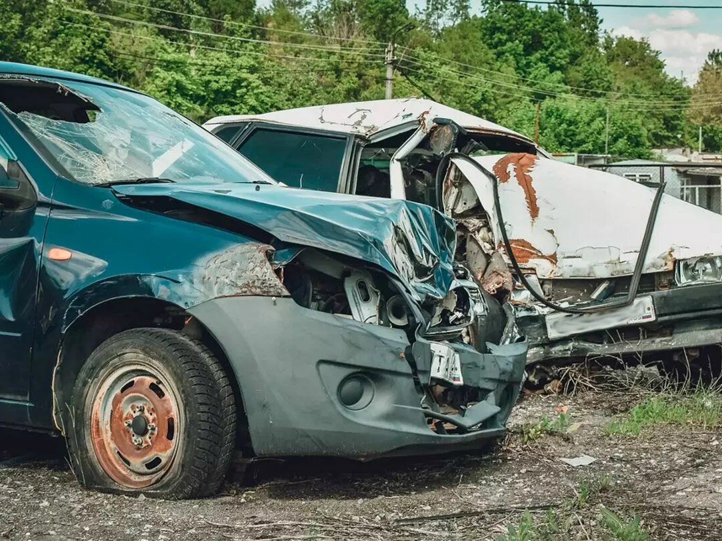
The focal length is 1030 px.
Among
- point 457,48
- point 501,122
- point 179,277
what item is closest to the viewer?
point 179,277

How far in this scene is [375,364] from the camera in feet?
12.9

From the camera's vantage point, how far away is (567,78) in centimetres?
7991

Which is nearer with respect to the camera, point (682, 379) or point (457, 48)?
point (682, 379)

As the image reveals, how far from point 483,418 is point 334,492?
2.28 ft

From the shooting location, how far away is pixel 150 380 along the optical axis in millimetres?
3991

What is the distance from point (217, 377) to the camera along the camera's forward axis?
389 centimetres

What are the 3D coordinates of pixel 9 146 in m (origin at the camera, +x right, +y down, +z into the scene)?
(-1.48, -0.52, 4.29)

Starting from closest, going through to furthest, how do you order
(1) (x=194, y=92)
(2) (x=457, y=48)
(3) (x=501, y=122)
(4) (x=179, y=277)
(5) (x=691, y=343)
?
(4) (x=179, y=277), (5) (x=691, y=343), (1) (x=194, y=92), (3) (x=501, y=122), (2) (x=457, y=48)

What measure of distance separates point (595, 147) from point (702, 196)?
46.0 m

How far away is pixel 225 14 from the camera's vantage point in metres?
65.7

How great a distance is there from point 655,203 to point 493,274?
1.17 meters

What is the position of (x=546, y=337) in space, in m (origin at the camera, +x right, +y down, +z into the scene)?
(1.13, 0.41, 6.33)

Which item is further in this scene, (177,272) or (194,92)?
(194,92)

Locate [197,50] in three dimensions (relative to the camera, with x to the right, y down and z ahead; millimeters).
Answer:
(-8070, -10811, 50453)

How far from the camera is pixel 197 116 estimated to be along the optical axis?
42.7 m

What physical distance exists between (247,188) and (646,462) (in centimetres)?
229

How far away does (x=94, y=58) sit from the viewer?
4702 centimetres

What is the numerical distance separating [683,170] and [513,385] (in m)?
13.2

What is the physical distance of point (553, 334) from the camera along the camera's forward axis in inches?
249

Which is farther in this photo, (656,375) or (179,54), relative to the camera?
(179,54)

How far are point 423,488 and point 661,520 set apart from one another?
0.99 metres

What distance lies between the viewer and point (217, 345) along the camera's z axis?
3998 mm
